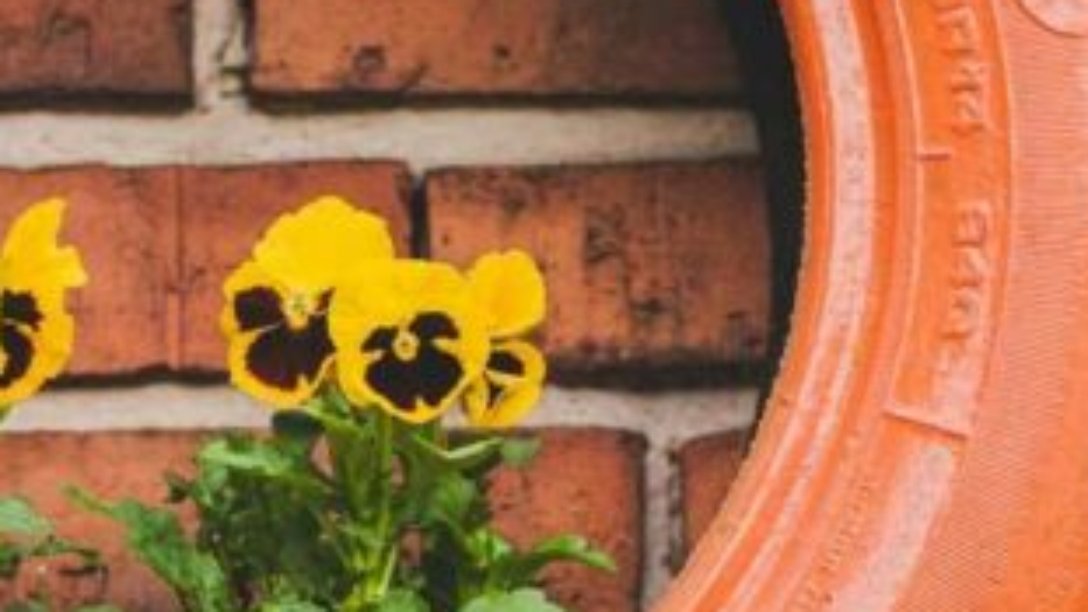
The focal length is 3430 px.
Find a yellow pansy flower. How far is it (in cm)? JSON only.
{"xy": [295, 295], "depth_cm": 81.9}
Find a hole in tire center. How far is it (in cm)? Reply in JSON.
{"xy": [187, 36], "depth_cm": 94.4}
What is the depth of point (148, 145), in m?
0.94
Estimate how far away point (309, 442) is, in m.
0.86
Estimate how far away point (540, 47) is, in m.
0.94
